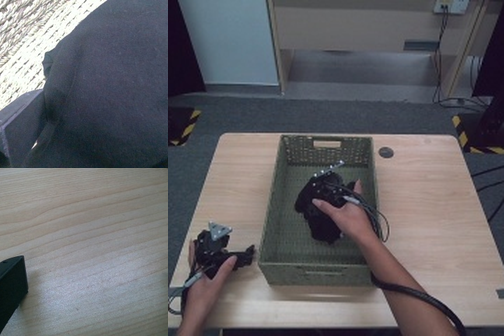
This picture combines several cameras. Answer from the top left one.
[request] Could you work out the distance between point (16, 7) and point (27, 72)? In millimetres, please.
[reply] It's about 59 mm.
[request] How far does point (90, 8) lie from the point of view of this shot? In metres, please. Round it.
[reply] Roughly 0.18 m.
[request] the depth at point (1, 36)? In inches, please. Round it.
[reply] That's 6 in.
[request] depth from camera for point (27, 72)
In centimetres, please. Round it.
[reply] I'd say 16 cm.
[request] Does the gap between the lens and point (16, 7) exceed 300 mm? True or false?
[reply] false
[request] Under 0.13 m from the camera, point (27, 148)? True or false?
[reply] true
